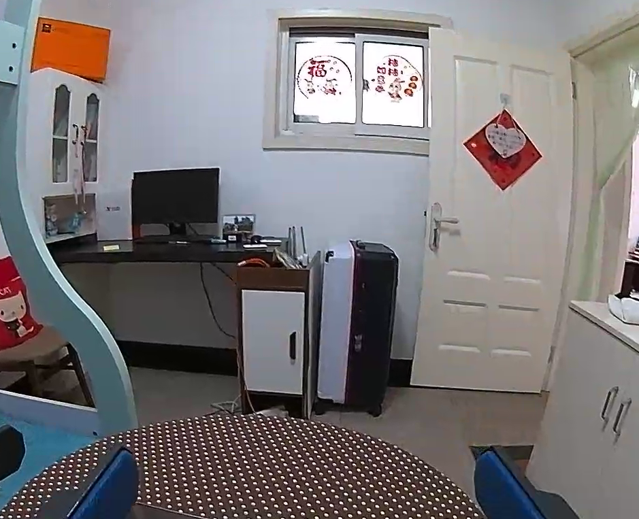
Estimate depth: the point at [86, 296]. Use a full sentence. In camera coordinates, the point at [86, 296] has a depth of 2.3 metres.
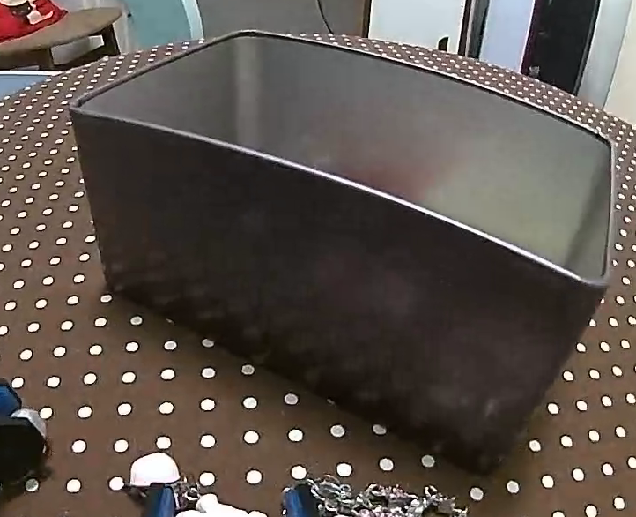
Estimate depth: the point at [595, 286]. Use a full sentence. In camera coordinates, the point at [595, 286] has a depth of 0.1 metres.
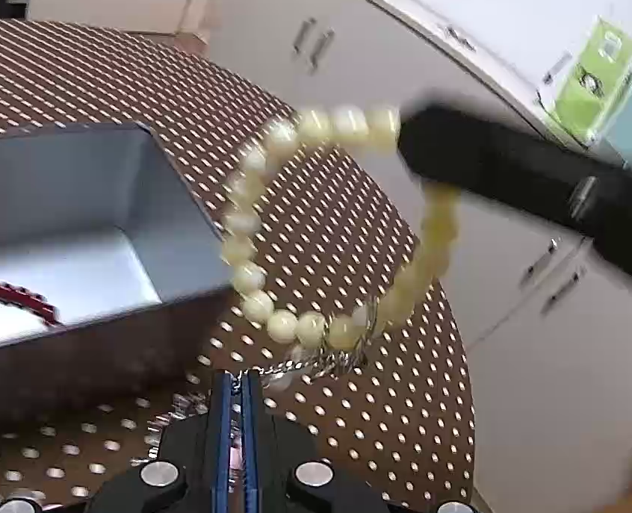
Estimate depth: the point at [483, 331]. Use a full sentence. In camera coordinates, the point at [483, 331] has a depth of 0.9 metres.
